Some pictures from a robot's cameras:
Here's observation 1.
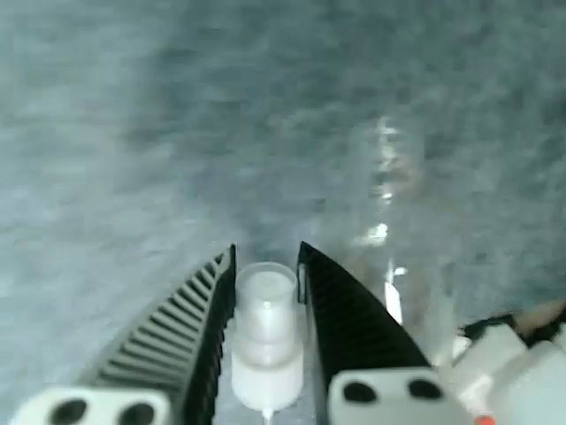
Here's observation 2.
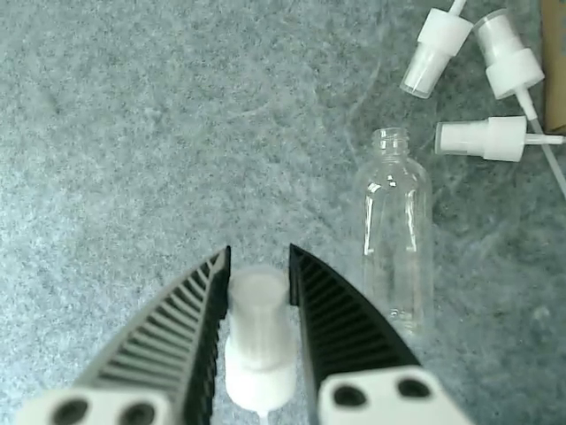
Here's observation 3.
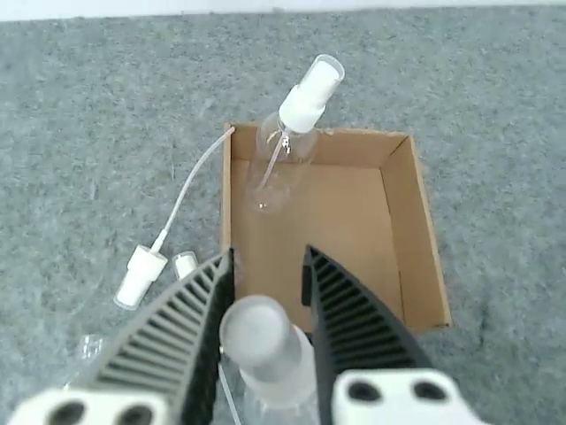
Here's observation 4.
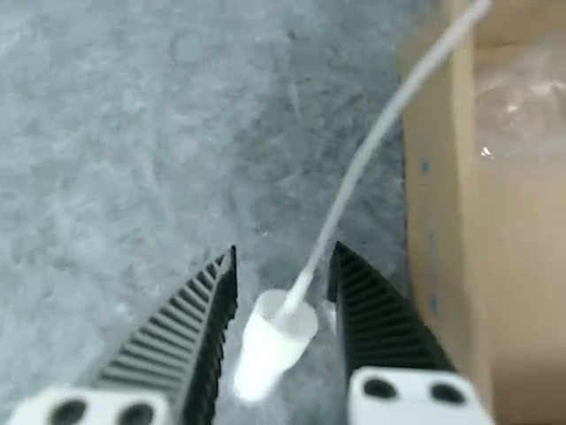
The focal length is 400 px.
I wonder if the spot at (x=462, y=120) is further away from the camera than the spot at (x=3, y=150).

No

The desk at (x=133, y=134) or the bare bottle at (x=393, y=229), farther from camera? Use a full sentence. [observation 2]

Of the desk at (x=133, y=134) and the bare bottle at (x=393, y=229), the one farther from the camera is the desk.

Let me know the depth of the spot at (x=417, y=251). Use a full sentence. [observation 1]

Seen from the camera, the spot at (x=417, y=251) lies at a depth of 0.161 meters.

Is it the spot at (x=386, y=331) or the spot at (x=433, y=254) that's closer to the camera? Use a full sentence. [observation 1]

Out of the spot at (x=386, y=331) and the spot at (x=433, y=254), closest to the camera is the spot at (x=386, y=331).

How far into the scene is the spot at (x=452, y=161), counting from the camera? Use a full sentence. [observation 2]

From the lens, the spot at (x=452, y=161) is about 0.223 meters away.

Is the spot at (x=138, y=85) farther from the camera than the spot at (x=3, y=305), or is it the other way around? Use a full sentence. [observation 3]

Given the spot at (x=138, y=85) and the spot at (x=3, y=305), the farther one from the lens is the spot at (x=138, y=85).

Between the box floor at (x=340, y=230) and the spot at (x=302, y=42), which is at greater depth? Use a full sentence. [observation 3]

Between the box floor at (x=340, y=230) and the spot at (x=302, y=42), the more distant from the lens is the spot at (x=302, y=42).

